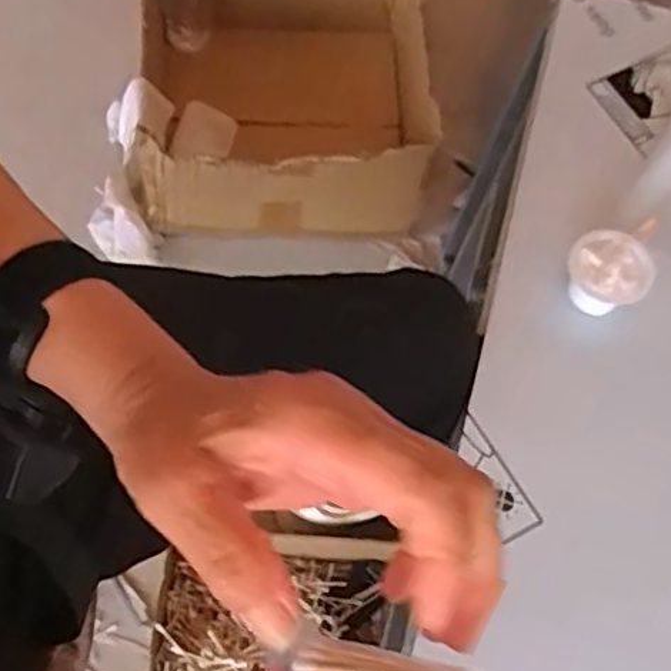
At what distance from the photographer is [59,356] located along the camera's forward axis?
0.287 metres

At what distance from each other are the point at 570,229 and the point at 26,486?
43.6cm

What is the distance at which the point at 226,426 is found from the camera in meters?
0.237

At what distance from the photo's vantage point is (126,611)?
2.792 ft

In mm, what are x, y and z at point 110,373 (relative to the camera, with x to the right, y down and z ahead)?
(-77, 14, 276)

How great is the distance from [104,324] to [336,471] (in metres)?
0.110

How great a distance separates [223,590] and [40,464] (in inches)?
5.17

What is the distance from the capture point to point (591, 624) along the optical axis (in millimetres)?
476

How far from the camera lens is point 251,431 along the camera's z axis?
0.234 m

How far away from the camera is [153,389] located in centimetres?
26.7

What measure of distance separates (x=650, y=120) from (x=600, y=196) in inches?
2.90

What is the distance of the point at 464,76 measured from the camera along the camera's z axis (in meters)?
1.289

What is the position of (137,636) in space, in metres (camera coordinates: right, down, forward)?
(-0.219, 0.330, 0.842)

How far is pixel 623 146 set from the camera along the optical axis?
0.662m

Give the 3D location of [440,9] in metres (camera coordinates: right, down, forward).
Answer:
(0.145, -0.461, 1.371)

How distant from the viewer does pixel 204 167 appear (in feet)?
3.245
